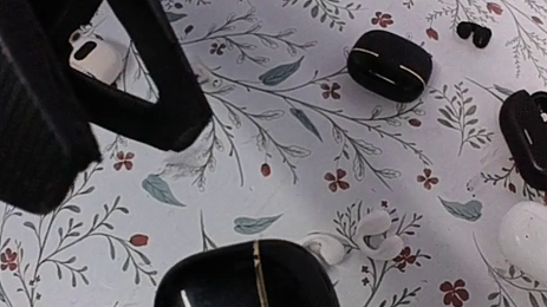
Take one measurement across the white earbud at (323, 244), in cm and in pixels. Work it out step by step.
Real span ≈ 2.2 cm
Edge pixels: (310, 235), (342, 259)
Span in pixels = √((342 − 310)² + (259 − 235)²) = 40 px
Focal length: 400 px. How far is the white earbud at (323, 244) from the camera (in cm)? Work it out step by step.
Distance from the camera = focal length × real span / span in pixels = 400 × 2.2 / 40 = 22.0 cm
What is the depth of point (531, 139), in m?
0.201
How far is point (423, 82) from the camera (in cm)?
23.1
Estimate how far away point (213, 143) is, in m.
0.247
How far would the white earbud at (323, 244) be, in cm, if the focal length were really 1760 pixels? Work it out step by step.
Distance from the camera = focal length × real span / span in pixels = 1760 × 2.2 / 40 = 96.8 cm
